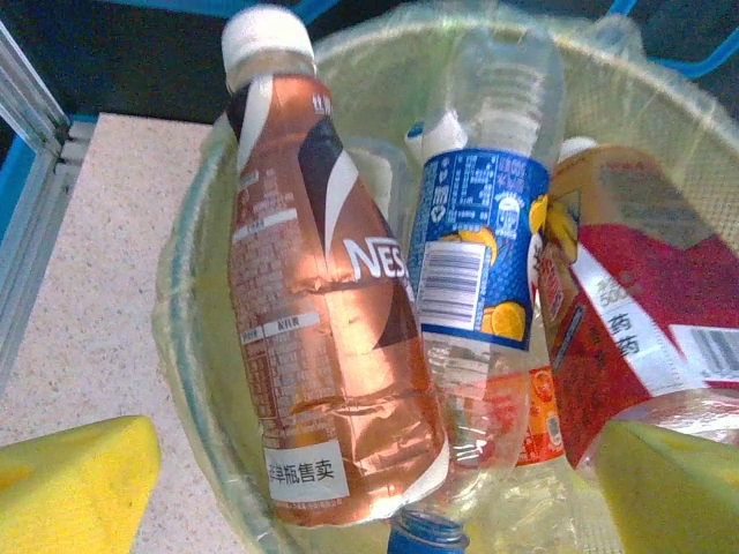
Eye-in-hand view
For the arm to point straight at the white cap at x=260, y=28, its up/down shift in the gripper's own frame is 7.9 centimetres up.
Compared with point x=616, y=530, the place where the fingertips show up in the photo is higher.
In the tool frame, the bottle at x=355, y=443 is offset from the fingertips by 0.5 centimetres to the left, 1.6 centimetres down and 1.4 centimetres forward.
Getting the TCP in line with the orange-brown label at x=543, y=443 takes 7.6 centimetres to the right and 8.8 centimetres down.
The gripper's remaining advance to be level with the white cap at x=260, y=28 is 10.4 centimetres.
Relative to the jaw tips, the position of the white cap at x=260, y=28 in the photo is higher.
